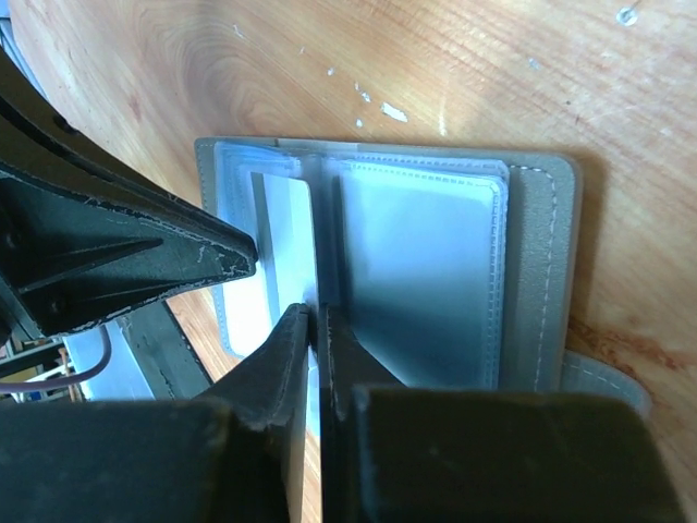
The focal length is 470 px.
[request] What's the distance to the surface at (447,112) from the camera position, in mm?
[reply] About 110 millimetres
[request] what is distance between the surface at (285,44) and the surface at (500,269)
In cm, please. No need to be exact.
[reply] About 10 centimetres
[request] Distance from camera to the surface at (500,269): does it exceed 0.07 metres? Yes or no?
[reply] Yes
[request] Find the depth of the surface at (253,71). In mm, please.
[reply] About 163 millimetres
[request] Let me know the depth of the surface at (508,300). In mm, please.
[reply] About 106 millimetres
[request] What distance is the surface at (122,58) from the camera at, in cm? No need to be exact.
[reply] About 25 centimetres
